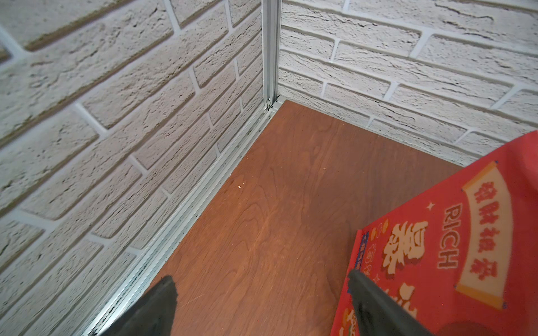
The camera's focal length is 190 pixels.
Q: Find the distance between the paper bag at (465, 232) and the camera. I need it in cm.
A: 15.2
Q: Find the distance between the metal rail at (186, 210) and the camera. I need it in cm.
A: 42.5
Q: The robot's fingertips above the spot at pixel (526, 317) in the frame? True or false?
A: true
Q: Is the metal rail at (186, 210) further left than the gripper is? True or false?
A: true
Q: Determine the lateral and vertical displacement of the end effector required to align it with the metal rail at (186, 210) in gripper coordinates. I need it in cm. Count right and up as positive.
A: -17.7, -17.7
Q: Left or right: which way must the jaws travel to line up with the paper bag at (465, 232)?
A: right
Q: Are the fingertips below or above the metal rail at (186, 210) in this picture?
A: below
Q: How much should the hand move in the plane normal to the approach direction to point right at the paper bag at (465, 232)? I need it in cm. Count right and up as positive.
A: 16.3, -2.2
